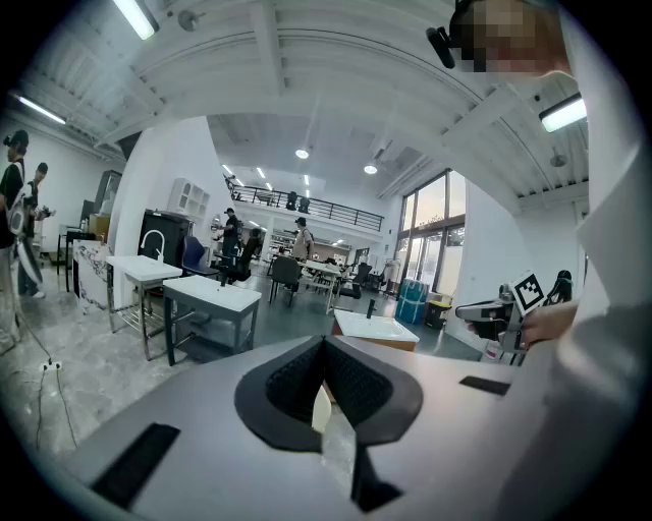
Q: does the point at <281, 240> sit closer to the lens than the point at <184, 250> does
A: no
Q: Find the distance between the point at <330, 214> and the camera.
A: approx. 660 cm
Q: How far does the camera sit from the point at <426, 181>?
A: approx. 472 cm
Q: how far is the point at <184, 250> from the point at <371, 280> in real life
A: approx. 560 cm
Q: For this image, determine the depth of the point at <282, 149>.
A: approx. 524 cm
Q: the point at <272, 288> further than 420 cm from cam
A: no
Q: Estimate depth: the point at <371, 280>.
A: approx. 574 cm
